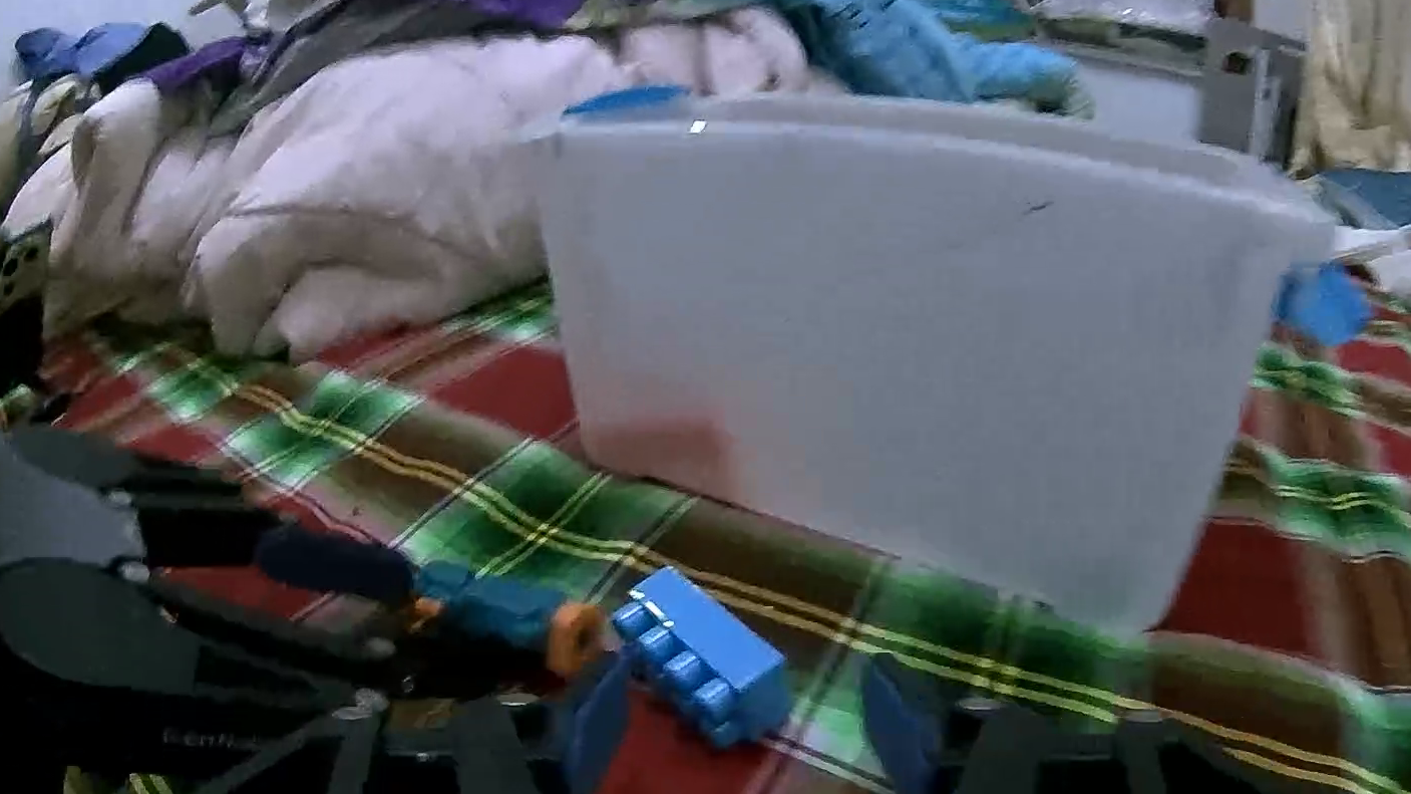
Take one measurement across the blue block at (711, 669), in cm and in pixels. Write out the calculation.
Real size ≈ 5.3 cm
Endpoints: (627, 599), (781, 728)
Size in pixels = √((781 - 627)² + (728 - 599)²) = 201 px
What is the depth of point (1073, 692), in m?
0.19
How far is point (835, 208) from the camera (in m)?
0.18
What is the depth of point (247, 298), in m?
0.39
